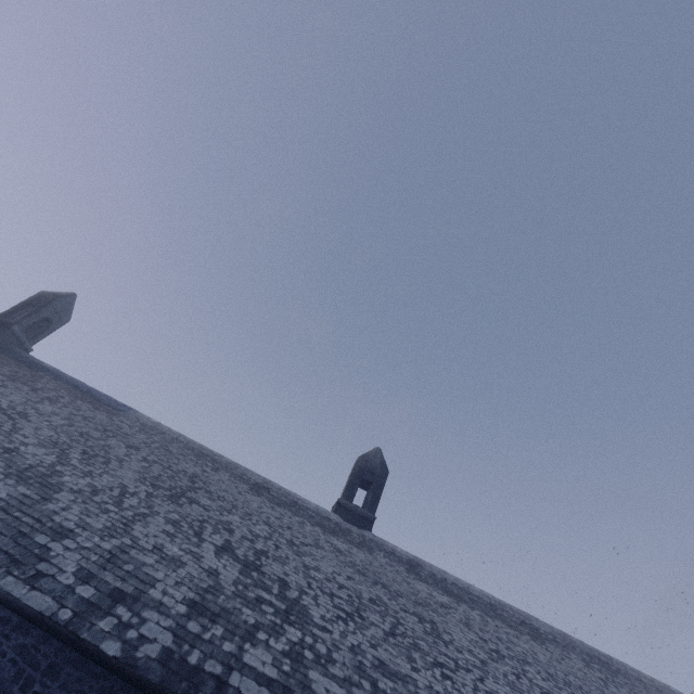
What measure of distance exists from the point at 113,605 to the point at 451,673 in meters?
8.97

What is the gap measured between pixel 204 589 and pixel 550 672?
11.7m

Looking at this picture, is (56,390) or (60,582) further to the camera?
(56,390)

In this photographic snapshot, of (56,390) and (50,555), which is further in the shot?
(56,390)

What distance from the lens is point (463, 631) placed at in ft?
38.4

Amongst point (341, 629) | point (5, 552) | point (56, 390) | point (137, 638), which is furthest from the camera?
point (56, 390)

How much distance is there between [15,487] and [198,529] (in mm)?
4829

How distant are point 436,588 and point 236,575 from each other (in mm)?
8306

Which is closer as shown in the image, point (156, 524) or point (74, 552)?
point (74, 552)

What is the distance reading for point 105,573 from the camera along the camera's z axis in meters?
7.95

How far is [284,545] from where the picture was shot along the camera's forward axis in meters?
11.8

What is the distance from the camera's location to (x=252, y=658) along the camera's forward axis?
7.53 m

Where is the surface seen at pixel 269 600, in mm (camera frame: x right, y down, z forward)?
(-2072, 6767, 9273)

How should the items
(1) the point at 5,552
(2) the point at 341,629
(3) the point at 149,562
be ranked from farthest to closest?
(2) the point at 341,629
(3) the point at 149,562
(1) the point at 5,552

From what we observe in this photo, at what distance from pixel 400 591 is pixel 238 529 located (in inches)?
244

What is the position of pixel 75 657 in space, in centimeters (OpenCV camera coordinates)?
(-505, 578, 645)

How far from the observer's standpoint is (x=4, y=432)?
1094 cm

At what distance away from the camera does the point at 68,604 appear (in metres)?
6.97

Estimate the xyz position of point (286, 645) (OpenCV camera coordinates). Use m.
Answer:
(-1.42, 7.06, 8.20)

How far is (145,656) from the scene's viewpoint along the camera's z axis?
668cm

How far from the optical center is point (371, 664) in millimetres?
8812

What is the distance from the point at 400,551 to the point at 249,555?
701cm

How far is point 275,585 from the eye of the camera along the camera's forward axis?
390 inches
